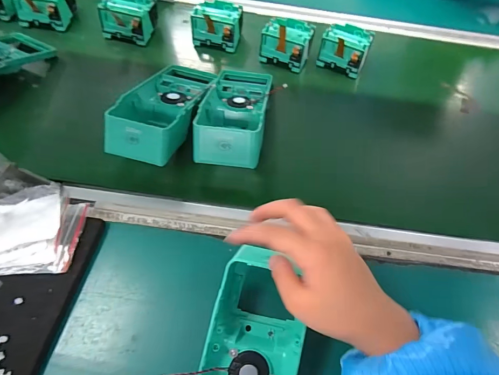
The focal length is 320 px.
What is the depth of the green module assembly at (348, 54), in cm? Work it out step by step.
Edge pixels: (351, 25), (335, 70)
Real span ≈ 8.0 cm
Apparent span = √((351 - 335)² + (70 - 25)²) = 48 px
Distance from the camera = focal length · real span / apparent span = 320 · 8.0 / 48 = 53.3 cm
